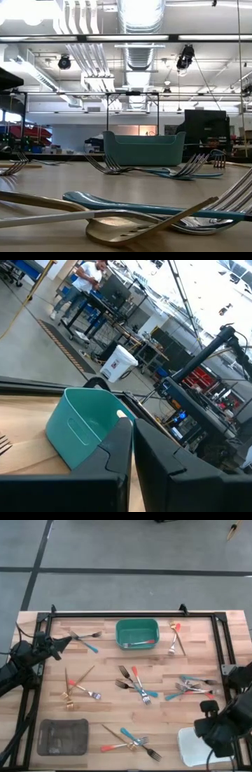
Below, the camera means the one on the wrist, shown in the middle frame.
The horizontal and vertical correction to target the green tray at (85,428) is 48 mm left and 109 mm down.
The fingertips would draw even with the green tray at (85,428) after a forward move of 189 mm.
